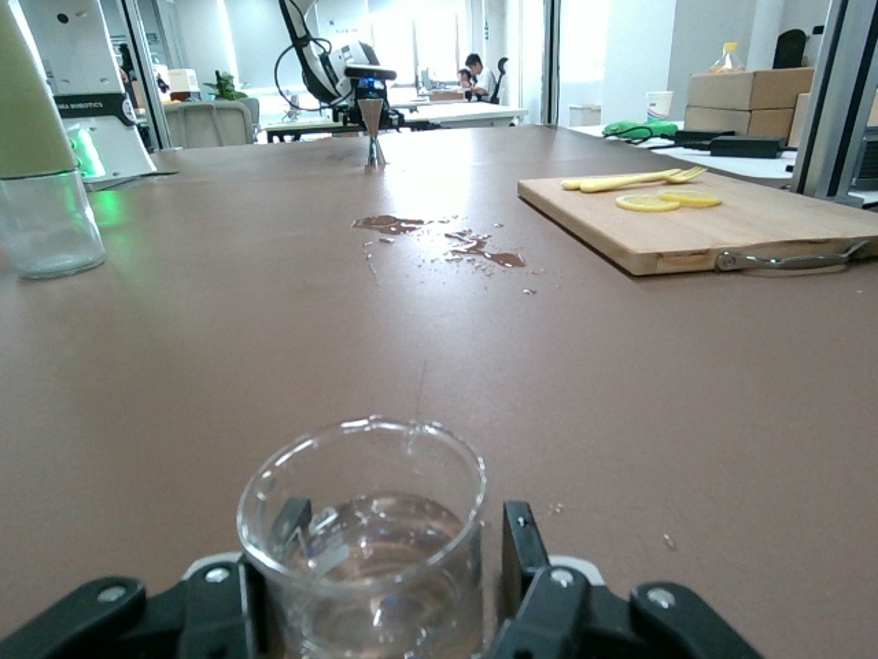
Operator: Lateral offset, tool tip to the wooden cutting board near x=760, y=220 (cm)? Just the number. Use signs: + is right.
Robot: +27.6
Operator: I want to point straight at the wooden cutting board. In my camera view, up or down?
Robot: up
